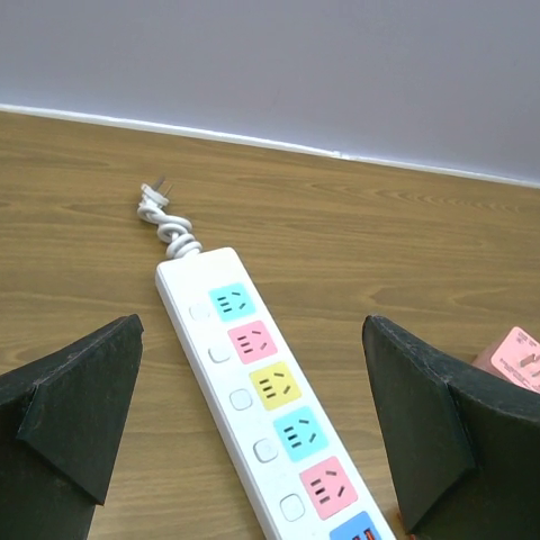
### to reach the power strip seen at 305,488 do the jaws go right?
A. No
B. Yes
B. Yes

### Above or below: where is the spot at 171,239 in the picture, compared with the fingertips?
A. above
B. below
A. above

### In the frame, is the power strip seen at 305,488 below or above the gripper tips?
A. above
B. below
B. below

